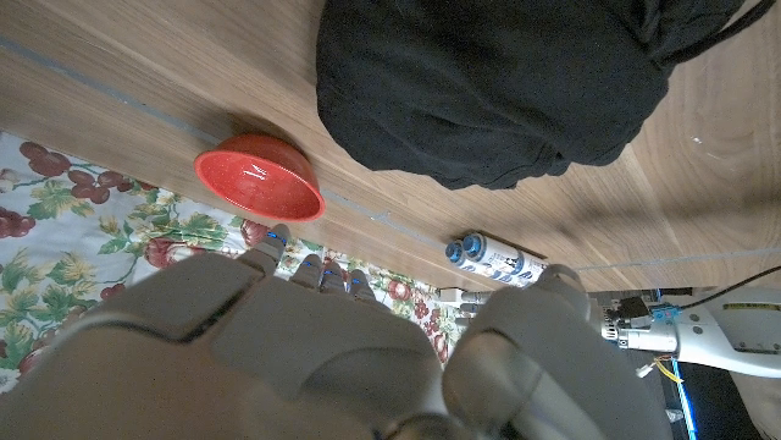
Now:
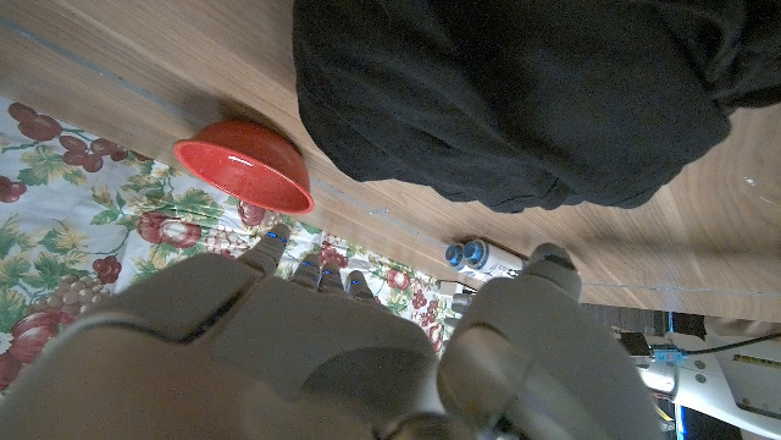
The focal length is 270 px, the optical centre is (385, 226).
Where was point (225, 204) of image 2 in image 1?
[229, 226]
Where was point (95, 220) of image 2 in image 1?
[103, 250]
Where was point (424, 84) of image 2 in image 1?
[431, 69]
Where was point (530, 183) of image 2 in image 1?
[521, 153]
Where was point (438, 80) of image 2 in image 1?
[443, 62]
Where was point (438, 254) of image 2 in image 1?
[437, 257]
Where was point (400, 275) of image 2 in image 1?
[401, 286]
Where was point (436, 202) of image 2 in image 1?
[435, 198]
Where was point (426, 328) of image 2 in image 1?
[430, 336]
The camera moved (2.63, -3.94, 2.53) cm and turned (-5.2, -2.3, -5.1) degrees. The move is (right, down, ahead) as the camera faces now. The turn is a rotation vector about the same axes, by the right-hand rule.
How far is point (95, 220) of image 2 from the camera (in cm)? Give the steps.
Same point in image 1: (103, 250)
Lens distortion: small
With the camera's turn undone = (103, 250) rotated by (5.2, 2.3, 5.1) degrees = (125, 201)
Parallax in x = 125 - 95 = 30 px
Pixels from centre = 125 - 385 = -260 px
Depth = (focal length * move right - pixels from centre * move ahead) / parallax = (270 * 2.63 - (-260) * 2.53) / 30 = (710.1 - (-657.8)) / 30 = 1367.9 / 30 = 45.6 cm
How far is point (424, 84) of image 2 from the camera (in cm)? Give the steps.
Same point in image 1: (431, 69)
Lens distortion: small, but non-square pixels can throw off triangulation
Depth ~ 14.5 cm
